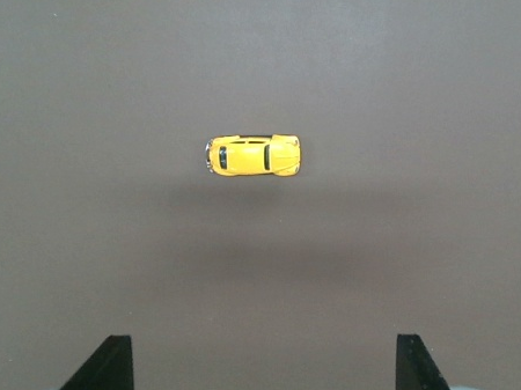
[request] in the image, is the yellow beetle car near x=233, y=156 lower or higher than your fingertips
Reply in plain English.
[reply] The yellow beetle car near x=233, y=156 is higher in the image.
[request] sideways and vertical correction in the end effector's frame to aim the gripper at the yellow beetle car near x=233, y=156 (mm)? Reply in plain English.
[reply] In gripper coordinates, pointing the fingers straight at the yellow beetle car near x=233, y=156 calls for a shift of 59 millimetres to the left and 51 millimetres up.
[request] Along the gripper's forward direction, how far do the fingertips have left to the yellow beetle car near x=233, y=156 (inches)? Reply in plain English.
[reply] The fingertips would draw level with the yellow beetle car near x=233, y=156 after a forward move of 13.7 inches.
